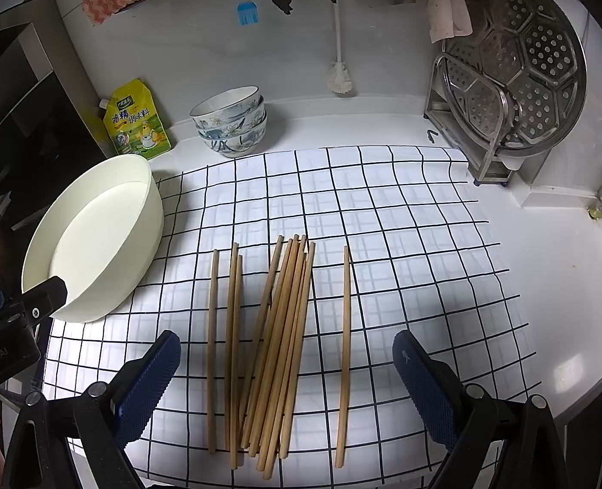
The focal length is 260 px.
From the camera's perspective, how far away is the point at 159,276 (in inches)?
12.13

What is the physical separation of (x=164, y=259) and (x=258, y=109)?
25.9 cm

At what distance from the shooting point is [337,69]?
15.81 inches

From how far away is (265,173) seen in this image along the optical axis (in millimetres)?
383

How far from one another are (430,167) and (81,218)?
0.607 metres

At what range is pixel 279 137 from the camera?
453 millimetres

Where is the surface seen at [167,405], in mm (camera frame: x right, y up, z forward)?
(-141, -169, 216)

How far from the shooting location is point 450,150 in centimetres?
35.4

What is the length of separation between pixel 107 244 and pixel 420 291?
1.415 feet

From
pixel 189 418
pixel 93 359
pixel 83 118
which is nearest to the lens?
pixel 189 418

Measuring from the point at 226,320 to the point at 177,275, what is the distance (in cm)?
9.5

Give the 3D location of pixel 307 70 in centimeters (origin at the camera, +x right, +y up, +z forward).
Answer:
(1.6, 32.6, 41.5)

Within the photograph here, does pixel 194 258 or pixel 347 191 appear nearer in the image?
pixel 194 258

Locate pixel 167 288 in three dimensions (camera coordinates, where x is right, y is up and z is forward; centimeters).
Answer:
(-16.7, -5.3, 29.7)

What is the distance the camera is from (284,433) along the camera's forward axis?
199mm

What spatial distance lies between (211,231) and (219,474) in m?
0.294

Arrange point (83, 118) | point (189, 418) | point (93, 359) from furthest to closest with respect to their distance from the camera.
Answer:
point (83, 118), point (93, 359), point (189, 418)

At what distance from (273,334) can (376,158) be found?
0.925ft

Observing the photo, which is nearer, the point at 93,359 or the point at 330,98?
the point at 93,359

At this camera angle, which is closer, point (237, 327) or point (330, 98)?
point (237, 327)

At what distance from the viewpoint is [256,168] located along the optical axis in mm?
384

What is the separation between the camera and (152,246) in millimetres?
306

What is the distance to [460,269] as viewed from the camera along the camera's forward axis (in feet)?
0.916
